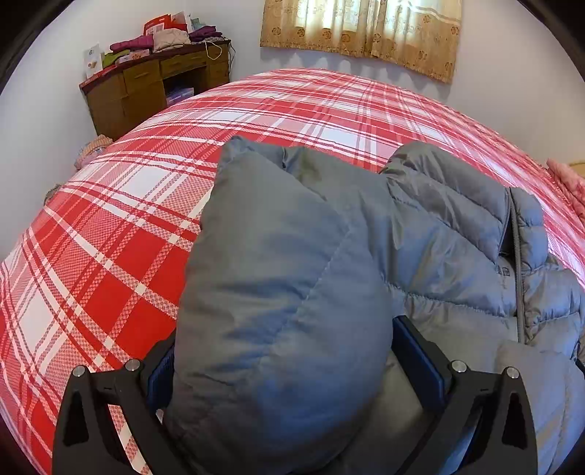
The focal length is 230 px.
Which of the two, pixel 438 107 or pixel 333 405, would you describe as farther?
pixel 438 107

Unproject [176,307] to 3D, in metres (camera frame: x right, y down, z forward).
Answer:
(-0.064, 0.030, 0.107)

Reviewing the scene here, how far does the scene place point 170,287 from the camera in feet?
0.37

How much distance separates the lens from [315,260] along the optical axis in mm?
81

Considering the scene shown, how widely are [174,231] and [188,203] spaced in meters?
0.03

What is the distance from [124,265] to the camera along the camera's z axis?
0.377 ft

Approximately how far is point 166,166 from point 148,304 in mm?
135

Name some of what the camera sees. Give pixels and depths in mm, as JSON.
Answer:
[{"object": "bed", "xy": [121, 255], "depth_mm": 118}]

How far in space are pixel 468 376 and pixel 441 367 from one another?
1.2 cm

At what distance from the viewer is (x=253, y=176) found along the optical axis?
0.305 feet

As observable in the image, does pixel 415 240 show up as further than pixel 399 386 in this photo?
Yes

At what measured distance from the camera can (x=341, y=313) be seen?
76 mm

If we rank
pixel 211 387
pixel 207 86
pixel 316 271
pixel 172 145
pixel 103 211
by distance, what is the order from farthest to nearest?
1. pixel 207 86
2. pixel 172 145
3. pixel 103 211
4. pixel 316 271
5. pixel 211 387

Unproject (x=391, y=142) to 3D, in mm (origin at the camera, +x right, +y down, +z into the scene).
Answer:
(121, -137, 242)

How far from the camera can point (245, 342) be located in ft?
0.21

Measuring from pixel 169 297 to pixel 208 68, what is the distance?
1844 millimetres

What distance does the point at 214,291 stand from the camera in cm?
7.2

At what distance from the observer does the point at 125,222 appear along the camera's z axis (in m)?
0.13
